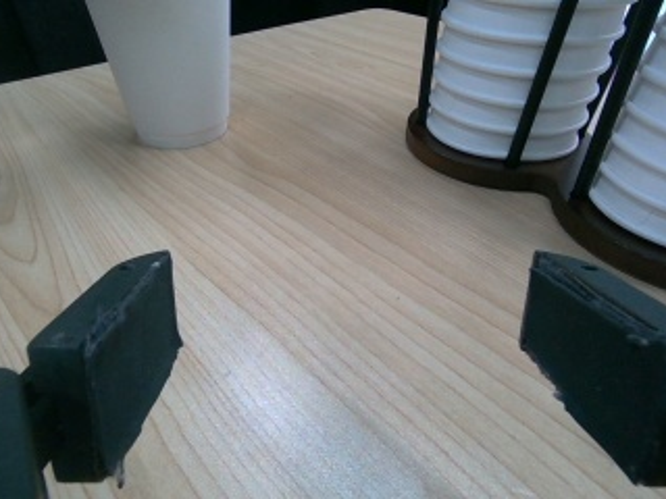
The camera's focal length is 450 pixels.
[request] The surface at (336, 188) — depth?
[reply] It's 24.3 centimeters away.
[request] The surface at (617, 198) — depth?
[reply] It's 19.7 centimeters away.
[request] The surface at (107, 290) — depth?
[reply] It's 7.3 centimeters away.
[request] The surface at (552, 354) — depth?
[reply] It's 8.9 centimeters away.
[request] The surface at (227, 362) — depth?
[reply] It's 15.3 centimeters away.
